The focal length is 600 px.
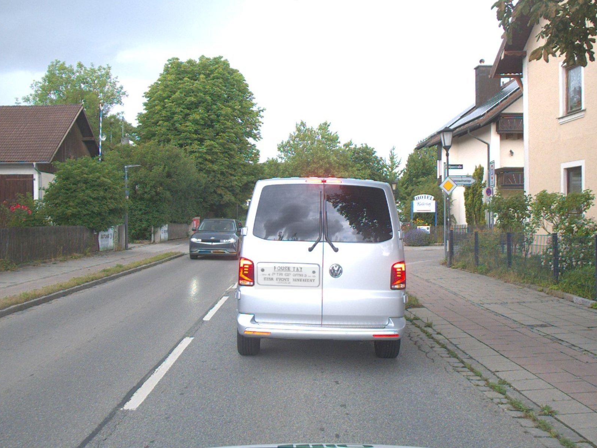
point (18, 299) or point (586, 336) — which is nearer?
point (586, 336)

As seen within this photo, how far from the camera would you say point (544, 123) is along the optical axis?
61.1 feet

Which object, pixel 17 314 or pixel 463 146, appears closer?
pixel 17 314

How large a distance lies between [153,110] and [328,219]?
44752mm

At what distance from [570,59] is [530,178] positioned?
15232 millimetres

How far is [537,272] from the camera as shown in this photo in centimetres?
1286

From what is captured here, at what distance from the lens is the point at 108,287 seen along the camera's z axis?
44.7 ft

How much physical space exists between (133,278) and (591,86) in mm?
13016

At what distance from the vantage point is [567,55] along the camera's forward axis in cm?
562

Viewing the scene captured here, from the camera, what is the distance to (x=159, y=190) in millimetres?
34539

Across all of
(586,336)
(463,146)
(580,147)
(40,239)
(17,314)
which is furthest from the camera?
(463,146)

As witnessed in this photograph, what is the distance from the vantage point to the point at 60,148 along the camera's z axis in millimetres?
38373

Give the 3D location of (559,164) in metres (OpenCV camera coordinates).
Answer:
(7.67, -1.68, 17.78)

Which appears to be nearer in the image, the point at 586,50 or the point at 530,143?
the point at 586,50

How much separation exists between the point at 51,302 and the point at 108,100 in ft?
125

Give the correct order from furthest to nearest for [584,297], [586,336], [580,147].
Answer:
[580,147] → [584,297] → [586,336]

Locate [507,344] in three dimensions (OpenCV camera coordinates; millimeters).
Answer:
(2555, 1410, 7403)

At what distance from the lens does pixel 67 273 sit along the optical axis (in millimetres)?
15944

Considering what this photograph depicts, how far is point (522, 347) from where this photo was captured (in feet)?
23.8

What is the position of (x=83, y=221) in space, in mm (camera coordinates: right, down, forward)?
(-8146, -71, 22782)

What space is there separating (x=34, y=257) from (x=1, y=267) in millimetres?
2134

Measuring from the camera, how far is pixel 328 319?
6.08 meters

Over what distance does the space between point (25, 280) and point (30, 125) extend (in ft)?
97.8
